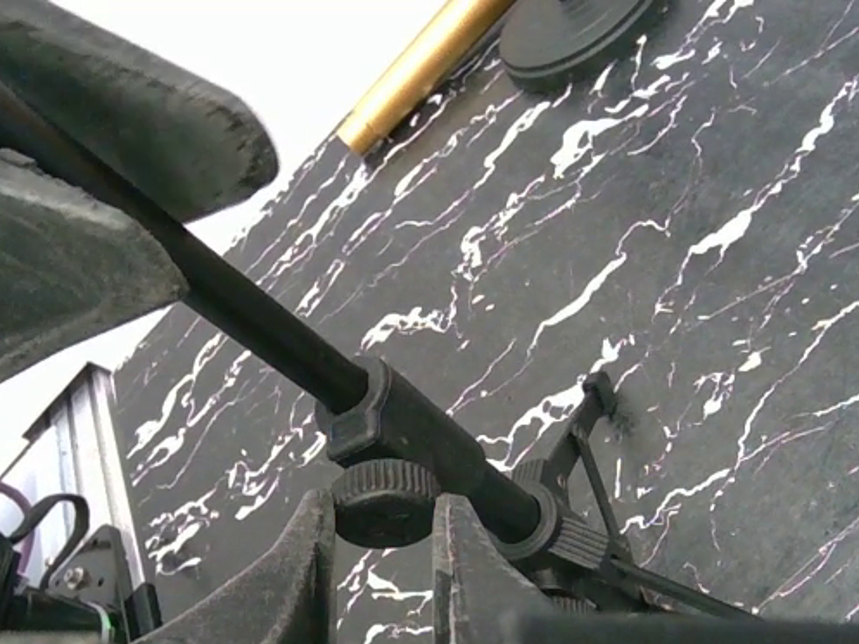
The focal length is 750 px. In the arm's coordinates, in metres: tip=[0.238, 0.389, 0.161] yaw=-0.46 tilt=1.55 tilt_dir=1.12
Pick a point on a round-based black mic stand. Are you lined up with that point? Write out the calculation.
Round-based black mic stand: at (540, 50)
Going straight down, the gripper lands at: (392, 510)
Offset right in the picture ≈ 0.016 m
Offset up in the picture ≈ 0.372 m
Picture right, in the arm's axes = (cos(yaw), sin(yaw)) = (cos(-0.46), sin(-0.46)) = (0.896, -0.444)
Picture up, in the arm's axes = (-sin(yaw), cos(yaw)) = (0.444, 0.896)
Move = offset right * picture right + offset up * picture up = 0.016 * (0.896, -0.444) + 0.372 * (0.444, 0.896) = (0.180, 0.326) m
Goal = tip + move = (0.238, 0.389) + (0.180, 0.326) = (0.418, 0.715) m
Length of the move = sqrt(0.180^2 + 0.326^2) = 0.372 m
Lined up (within 0.02 m)? 0.372 >= 0.02, so no
